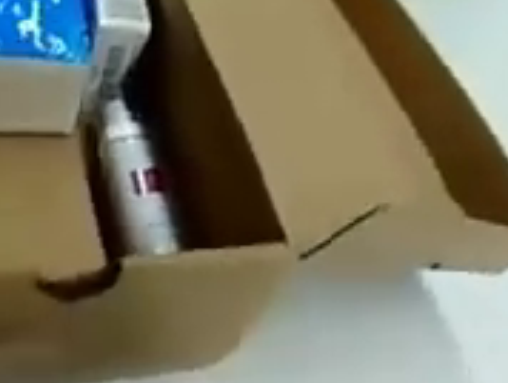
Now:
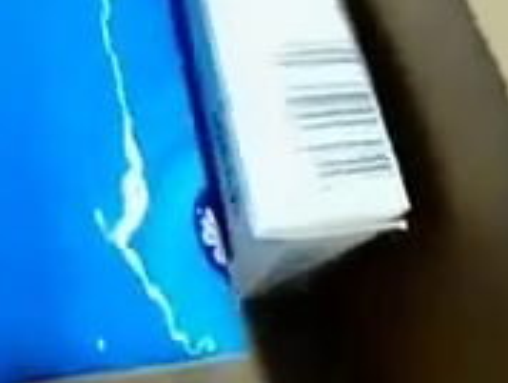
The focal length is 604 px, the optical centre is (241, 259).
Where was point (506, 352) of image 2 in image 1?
[180, 53]
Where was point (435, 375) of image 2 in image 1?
[164, 86]
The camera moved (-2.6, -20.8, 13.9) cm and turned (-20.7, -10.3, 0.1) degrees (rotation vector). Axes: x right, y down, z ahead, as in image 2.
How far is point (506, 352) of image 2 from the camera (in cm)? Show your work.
Same point in image 1: (180, 53)
Lens distortion: too large to triangulate
Estimated depth ≈ 8.9 cm
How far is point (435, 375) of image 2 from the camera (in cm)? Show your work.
Same point in image 1: (164, 86)
Lens distortion: too large to triangulate
Estimated depth ≈ 10.7 cm
